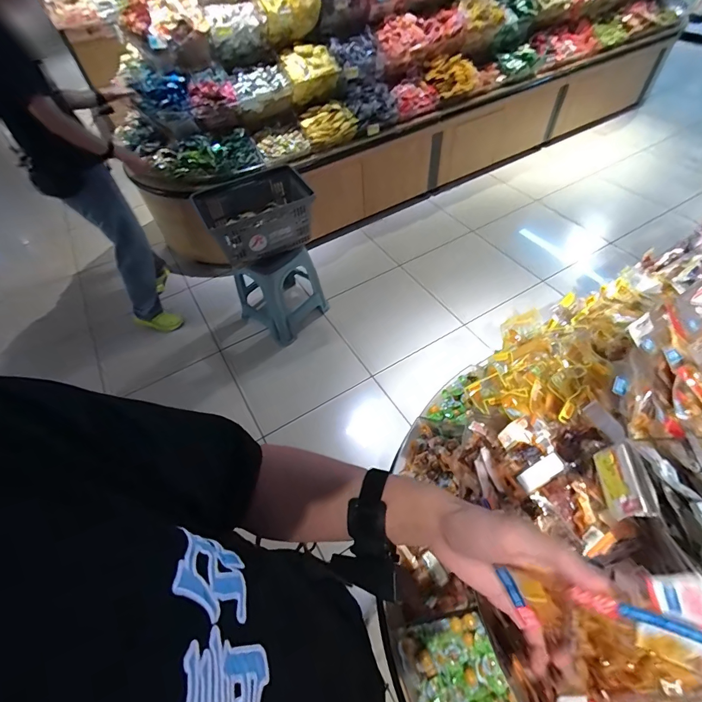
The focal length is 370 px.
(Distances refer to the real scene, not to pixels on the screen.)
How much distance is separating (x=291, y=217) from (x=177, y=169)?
2.237ft

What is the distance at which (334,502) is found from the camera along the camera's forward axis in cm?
34.9

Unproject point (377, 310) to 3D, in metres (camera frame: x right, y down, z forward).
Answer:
(0.160, -0.241, 2.223)

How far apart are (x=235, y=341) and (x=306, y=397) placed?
1.669ft

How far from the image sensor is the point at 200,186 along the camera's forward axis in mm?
1842

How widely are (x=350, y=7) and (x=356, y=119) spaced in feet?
1.791

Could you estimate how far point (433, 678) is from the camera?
2.397 ft

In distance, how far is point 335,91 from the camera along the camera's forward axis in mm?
2003

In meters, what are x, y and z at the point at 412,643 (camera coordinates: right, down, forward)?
(0.125, 0.590, 0.754)

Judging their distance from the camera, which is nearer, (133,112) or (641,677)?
(641,677)

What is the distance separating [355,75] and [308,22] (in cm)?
32.1

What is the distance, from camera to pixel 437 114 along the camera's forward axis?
2.269 m

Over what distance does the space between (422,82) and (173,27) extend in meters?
1.359

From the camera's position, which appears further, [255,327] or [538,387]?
[255,327]

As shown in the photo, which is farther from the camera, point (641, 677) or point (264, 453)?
point (264, 453)

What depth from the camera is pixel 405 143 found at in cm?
231.7

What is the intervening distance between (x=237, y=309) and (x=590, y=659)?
196.4cm

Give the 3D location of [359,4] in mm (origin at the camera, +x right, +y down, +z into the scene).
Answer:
(47, -1819, 1958)

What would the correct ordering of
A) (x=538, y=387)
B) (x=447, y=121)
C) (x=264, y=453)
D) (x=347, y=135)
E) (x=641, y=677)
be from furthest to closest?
(x=447, y=121) > (x=347, y=135) > (x=538, y=387) > (x=264, y=453) > (x=641, y=677)

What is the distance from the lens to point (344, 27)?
6.612 feet

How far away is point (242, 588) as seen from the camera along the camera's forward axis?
0.253 metres

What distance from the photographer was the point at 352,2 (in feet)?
6.341

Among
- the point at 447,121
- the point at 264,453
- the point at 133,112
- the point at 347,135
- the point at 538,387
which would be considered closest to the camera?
the point at 264,453
